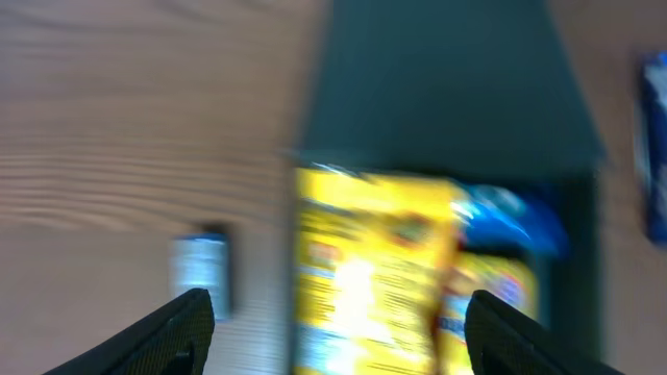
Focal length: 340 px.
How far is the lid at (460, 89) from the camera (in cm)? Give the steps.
True span: about 18.7 cm
Endpoints: (316, 89), (577, 89)
Span in the image = 577 - 316 = 261 px
Depth = focal length * true span / span in the image = 340 * 18.7 / 261 = 24.4 cm
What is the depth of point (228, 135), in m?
0.332
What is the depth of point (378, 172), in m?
0.236
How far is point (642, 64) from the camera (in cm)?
27.8
